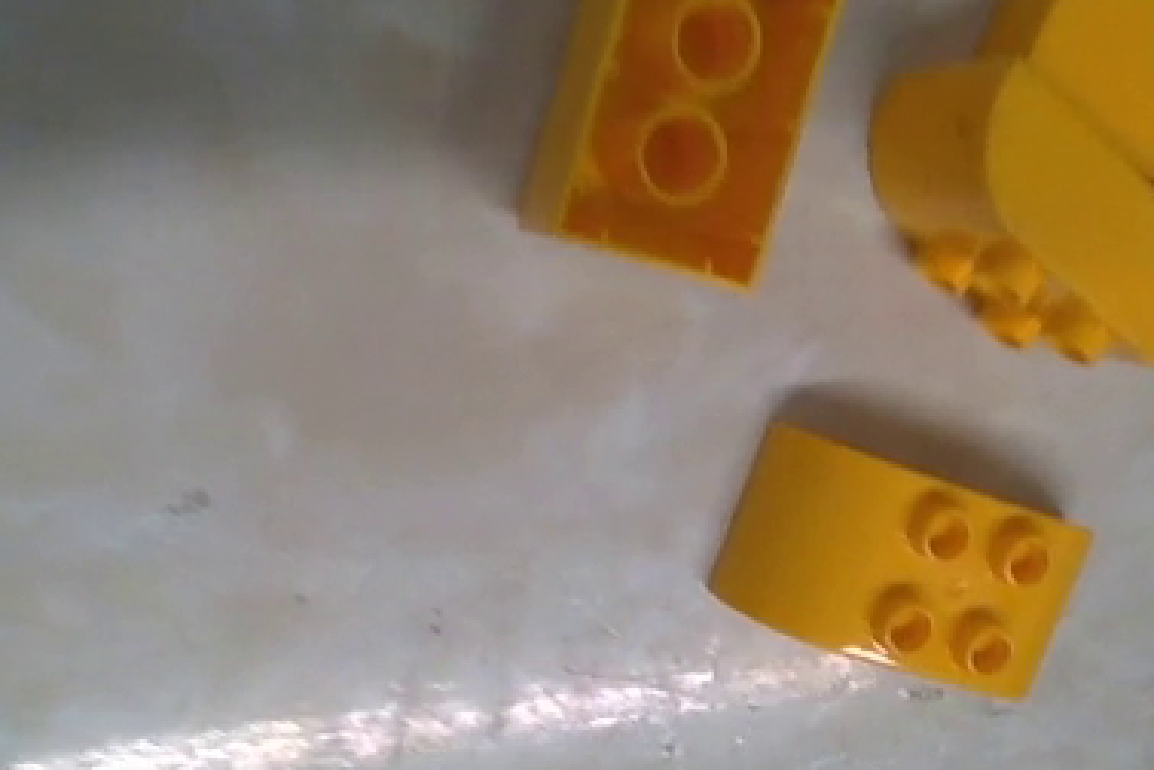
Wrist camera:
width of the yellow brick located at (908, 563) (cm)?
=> ~3.1 centimeters
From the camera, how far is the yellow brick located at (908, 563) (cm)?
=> ~19.2 centimeters
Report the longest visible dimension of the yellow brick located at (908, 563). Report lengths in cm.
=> ~5.8 centimeters
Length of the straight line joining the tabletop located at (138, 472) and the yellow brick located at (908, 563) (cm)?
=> ~12.1 centimeters
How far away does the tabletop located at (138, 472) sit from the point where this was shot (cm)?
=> ~18.2 centimeters
